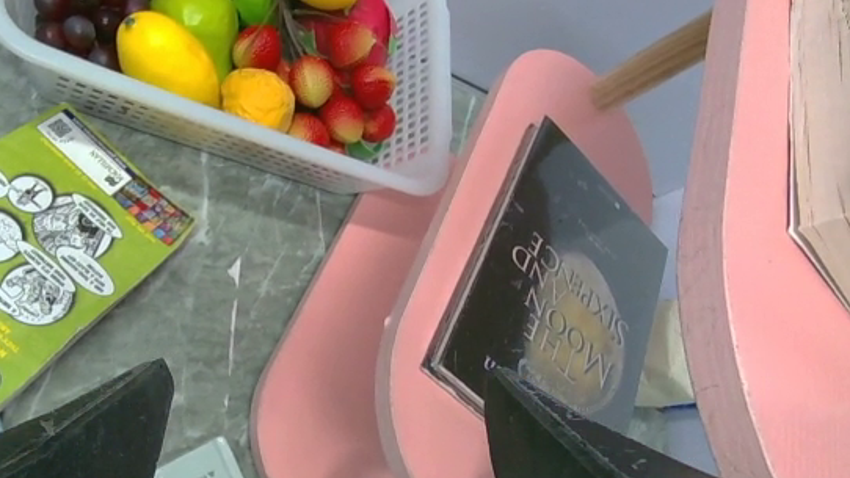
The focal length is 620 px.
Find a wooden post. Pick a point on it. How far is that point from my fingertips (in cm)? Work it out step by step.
Where the fingertips would meet: pixel (324, 377), depth ≈ 14.9 cm
Wooden post: pixel (681, 49), depth ≈ 44.0 cm
Forward = object depth - fingertip depth = 44.0 - 14.9 = 29.1 cm
Right of the fingertips ≈ 24.7 cm
Down from the fingertips ≈ -20.3 cm
Straight-line distance = √(forward² + right² + down²) = √(29.1² + 24.7² + (-20.3)²) = 43.2 cm
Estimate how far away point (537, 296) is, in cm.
37.3
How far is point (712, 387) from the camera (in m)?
0.185
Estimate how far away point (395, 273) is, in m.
0.560
